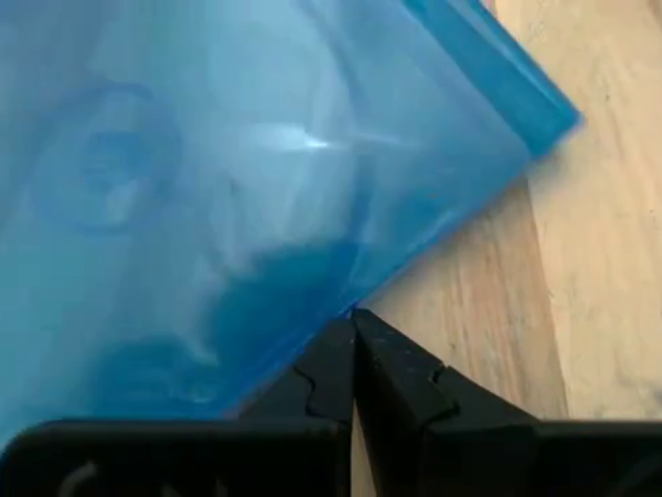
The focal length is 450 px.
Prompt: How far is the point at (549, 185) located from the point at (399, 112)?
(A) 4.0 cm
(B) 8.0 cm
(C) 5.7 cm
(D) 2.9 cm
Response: A

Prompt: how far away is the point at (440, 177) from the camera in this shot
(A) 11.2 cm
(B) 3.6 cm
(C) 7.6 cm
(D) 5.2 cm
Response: A

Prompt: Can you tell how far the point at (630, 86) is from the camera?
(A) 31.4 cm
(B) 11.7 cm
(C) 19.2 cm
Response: B

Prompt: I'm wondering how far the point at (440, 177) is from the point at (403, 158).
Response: 1.0 cm.

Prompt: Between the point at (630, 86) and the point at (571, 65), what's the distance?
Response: 1.5 cm.

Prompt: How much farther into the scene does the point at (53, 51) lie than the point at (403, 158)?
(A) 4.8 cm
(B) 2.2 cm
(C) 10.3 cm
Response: B

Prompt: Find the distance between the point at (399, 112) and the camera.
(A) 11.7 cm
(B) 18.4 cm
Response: A

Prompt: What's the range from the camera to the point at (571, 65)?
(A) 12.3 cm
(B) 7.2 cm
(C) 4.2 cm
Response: A

